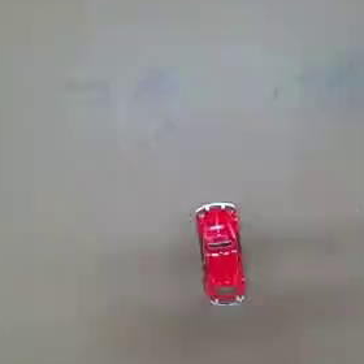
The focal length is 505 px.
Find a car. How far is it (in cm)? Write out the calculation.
Pixel: (221, 256)
Edges: (215, 202), (227, 305)
Span in pixels = sqrt((227 - 215)^2 + (305 - 202)^2) = 104 px
Actual span ≈ 11.4 cm
Depth = focal length * actual span / span in pixels = 505 * 11.4 / 104 = 55.4 cm
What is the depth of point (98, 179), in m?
0.558
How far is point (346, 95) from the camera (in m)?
0.543
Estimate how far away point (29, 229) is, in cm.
56.8
